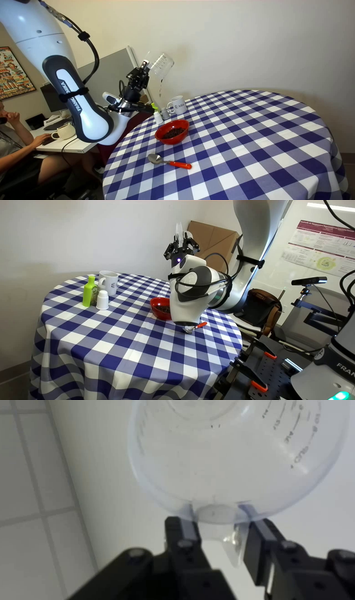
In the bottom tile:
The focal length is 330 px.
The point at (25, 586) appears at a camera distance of 99.3 centimetres.
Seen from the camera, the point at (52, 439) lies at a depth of 113.6 centimetres.
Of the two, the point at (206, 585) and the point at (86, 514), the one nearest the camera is the point at (206, 585).
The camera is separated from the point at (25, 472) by 106.3 centimetres.
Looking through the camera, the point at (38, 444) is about 110.7 centimetres away.
